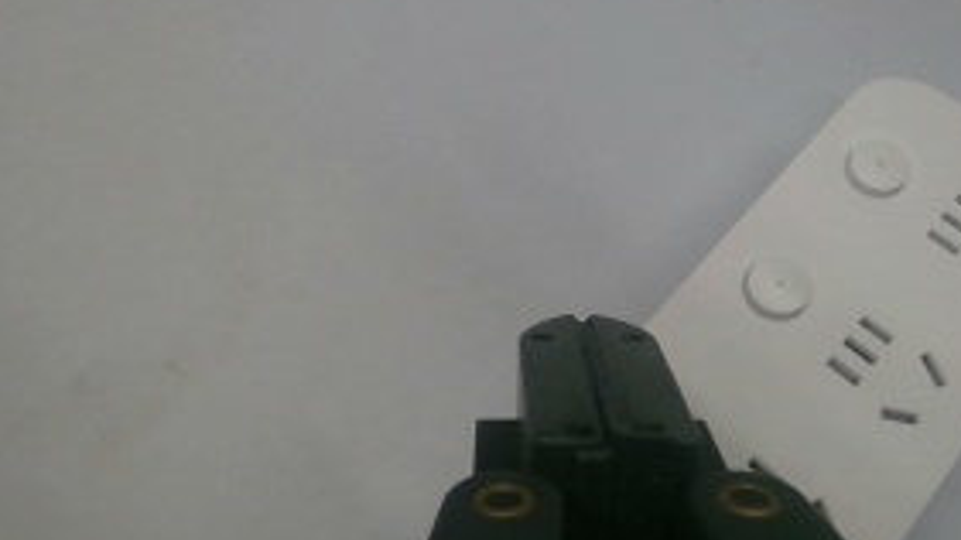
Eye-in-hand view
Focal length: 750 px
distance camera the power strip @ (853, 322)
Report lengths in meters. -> About 0.161 meters from the camera.
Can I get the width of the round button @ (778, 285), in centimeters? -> I'd say 1.4 centimeters.
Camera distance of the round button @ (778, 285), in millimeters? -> I'd say 163 millimeters.
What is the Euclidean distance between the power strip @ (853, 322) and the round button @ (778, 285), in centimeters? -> About 1.8 centimeters apart.
